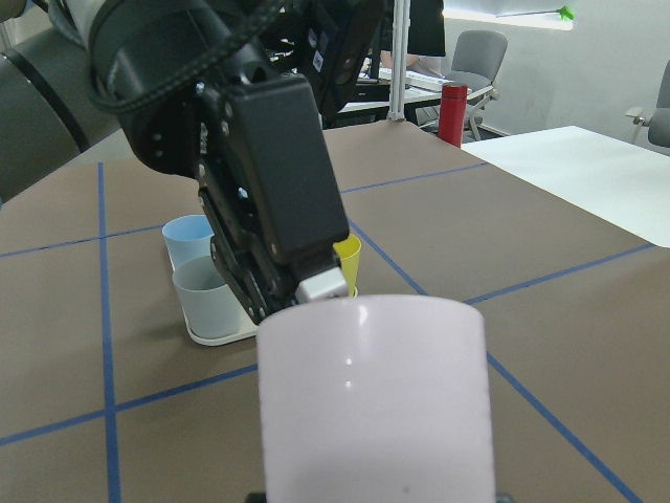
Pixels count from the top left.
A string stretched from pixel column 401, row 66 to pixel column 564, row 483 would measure 1.113 metres.
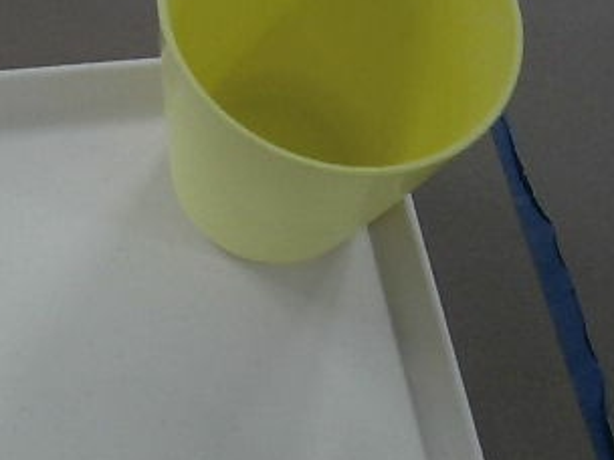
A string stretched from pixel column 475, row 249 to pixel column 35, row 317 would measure 0.126 metres.
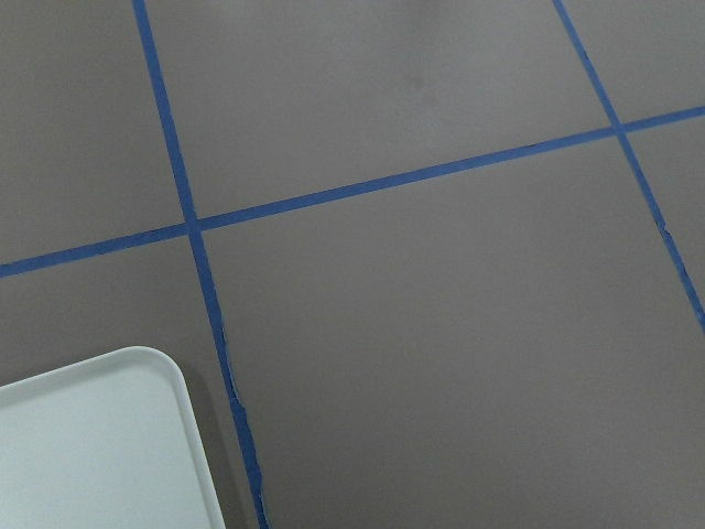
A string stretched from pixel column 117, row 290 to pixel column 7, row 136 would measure 0.153 metres.
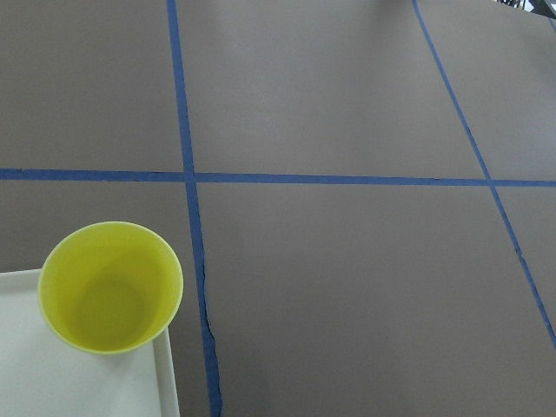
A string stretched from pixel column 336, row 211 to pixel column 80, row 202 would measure 0.240 metres.
